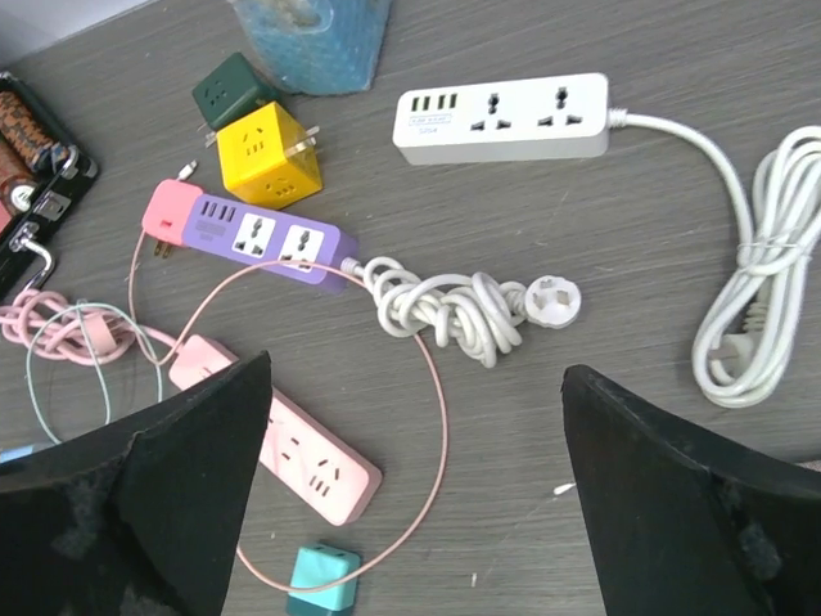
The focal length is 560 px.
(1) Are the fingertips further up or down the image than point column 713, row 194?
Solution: In the image, the fingertips appear further down.
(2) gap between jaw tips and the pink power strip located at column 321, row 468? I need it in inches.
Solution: I'd put it at 10.6 in.
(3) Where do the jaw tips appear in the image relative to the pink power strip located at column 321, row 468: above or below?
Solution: In the image, the jaw tips are above the pink power strip located at column 321, row 468.
